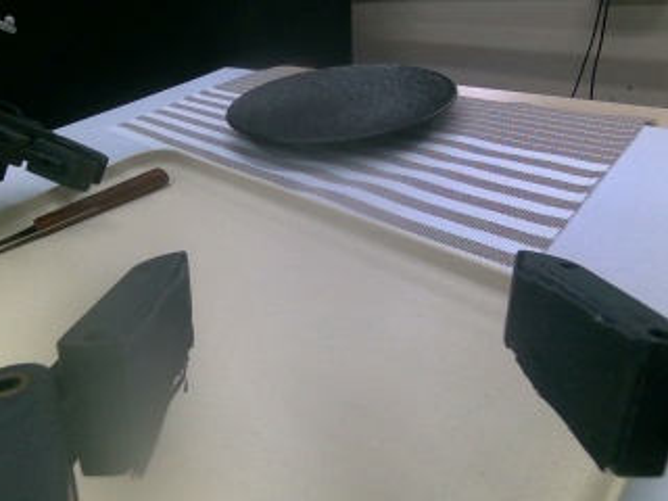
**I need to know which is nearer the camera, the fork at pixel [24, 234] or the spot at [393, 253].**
spot at [393, 253]

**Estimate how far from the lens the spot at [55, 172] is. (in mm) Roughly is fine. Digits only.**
289

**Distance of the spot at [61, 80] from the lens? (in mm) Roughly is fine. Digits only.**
740

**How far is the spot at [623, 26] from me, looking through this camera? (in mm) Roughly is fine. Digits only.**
1221

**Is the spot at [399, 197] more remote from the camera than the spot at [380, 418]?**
Yes.

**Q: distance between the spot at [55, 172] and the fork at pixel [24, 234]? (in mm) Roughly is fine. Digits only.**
49

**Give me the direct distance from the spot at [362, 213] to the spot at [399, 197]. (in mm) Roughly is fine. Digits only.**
31

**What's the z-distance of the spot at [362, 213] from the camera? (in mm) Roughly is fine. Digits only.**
287

